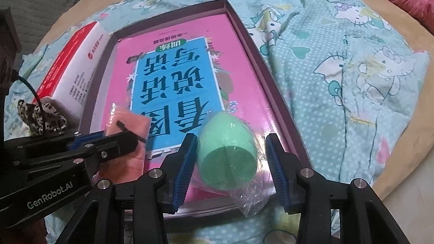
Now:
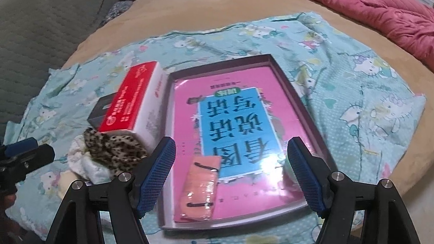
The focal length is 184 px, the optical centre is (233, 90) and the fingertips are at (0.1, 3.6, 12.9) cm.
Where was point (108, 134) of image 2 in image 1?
[35, 104]
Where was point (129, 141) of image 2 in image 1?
[48, 109]
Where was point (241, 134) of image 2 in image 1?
[175, 94]
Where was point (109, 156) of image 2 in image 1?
[36, 128]
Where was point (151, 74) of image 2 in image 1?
[87, 34]
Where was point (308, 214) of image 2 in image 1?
[258, 214]
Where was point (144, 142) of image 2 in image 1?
[65, 110]
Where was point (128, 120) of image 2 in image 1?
[50, 86]
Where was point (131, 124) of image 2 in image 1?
[52, 90]
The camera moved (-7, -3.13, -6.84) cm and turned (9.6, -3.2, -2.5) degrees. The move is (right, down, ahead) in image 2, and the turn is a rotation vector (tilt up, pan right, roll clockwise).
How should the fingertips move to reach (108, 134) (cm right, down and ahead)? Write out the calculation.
In image 1: (35, 104)
Lens distortion: too large to triangulate
Estimated depth: about 20.6 cm
Right of the camera: about -17.3 cm
Down from the camera: about 6.1 cm
From the fingertips = (right, down, depth) - fingertips = (-17.3, 6.1, 20.6) - (0.1, 3.6, 12.9) = (-17.4, 2.5, 7.7) cm
Would closing now pinch that exact spot? no
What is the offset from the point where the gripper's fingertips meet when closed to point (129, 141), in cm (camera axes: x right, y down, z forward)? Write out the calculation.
In image 1: (48, 109)
Lens distortion: too large to triangulate
Estimated depth: about 19.8 cm
Right of the camera: about -13.0 cm
Down from the camera: about 6.4 cm
From the fingertips = (right, down, depth) - fingertips = (-13.0, 6.4, 19.8) - (0.1, 3.6, 12.9) = (-13.1, 2.8, 6.9) cm
Would closing now pinch that exact spot? no
